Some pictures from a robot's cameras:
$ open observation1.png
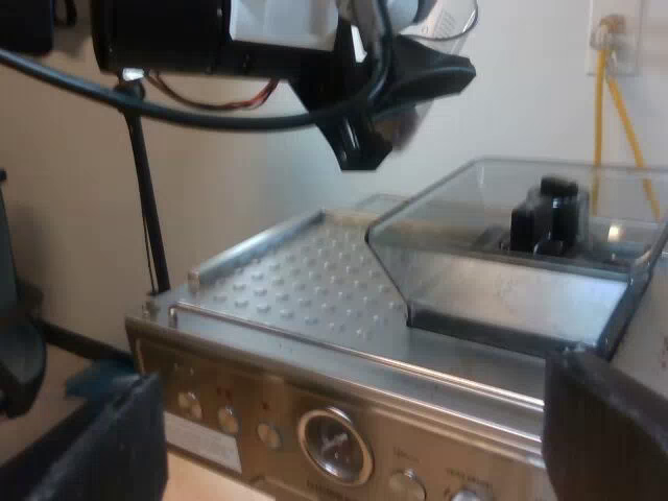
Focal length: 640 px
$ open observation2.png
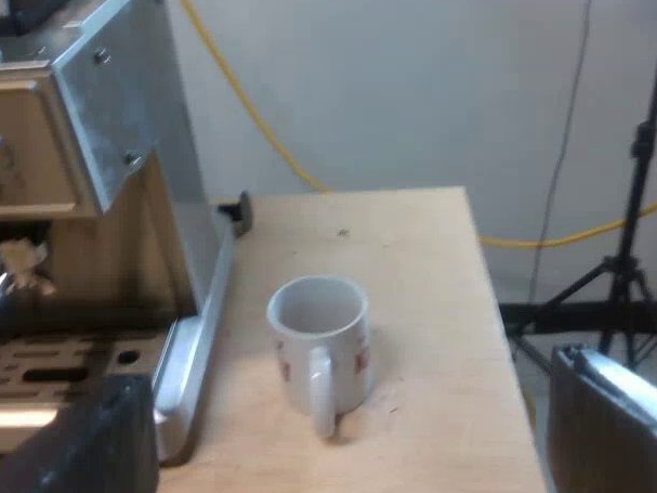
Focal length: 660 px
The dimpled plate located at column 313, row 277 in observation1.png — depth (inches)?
17.0 inches from the camera.
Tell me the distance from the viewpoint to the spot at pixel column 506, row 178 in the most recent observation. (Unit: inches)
Somewhere near 56.3 inches.
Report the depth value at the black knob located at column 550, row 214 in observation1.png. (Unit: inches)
Around 14.2 inches.
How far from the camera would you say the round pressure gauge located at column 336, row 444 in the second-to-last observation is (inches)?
The camera is 12.7 inches from the round pressure gauge located at column 336, row 444 in the second-to-last observation.
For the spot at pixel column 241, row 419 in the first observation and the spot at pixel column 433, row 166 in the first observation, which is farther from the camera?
The spot at pixel column 433, row 166 in the first observation is further away.
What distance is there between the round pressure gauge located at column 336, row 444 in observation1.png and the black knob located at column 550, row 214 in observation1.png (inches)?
About 6.8 inches apart.
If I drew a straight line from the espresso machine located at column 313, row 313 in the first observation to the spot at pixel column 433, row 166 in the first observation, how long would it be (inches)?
36.1 inches or so.
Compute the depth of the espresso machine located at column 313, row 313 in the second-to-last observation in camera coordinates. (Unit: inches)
Maybe 14.8 inches.
